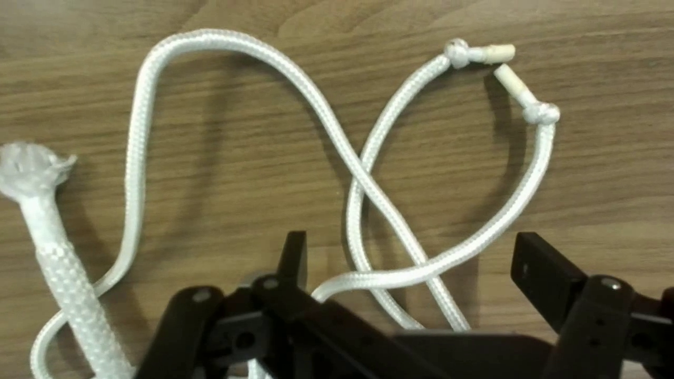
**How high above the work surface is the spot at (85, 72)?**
0.000 m

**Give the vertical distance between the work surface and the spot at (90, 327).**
0.019 m

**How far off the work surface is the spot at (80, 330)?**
0.020 m

